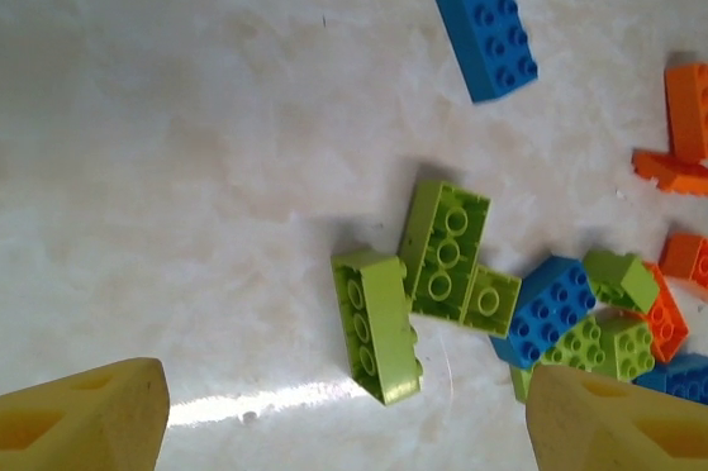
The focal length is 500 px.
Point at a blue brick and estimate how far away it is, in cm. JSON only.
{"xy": [475, 0], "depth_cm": 24.2}
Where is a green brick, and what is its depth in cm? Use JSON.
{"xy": [369, 276], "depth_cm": 21.0}
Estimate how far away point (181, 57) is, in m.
0.204
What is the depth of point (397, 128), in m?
0.248
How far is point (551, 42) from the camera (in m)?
0.290
